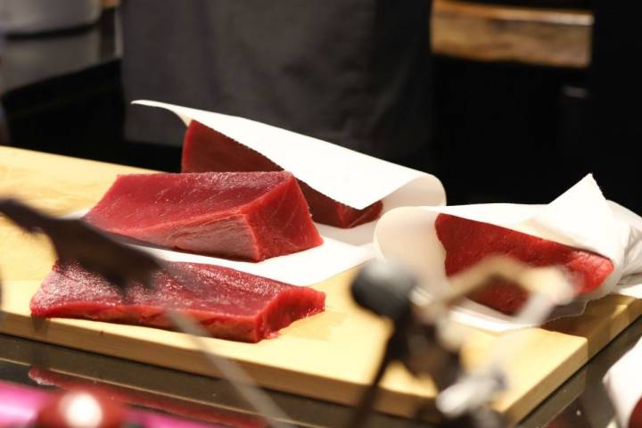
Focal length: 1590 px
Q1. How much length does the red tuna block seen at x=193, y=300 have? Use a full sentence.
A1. The span of the red tuna block seen at x=193, y=300 along its longest direction is 0.20 metres.

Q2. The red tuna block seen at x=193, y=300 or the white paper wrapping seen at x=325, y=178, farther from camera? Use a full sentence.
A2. Of the red tuna block seen at x=193, y=300 and the white paper wrapping seen at x=325, y=178, the one with the larger depth is the white paper wrapping.

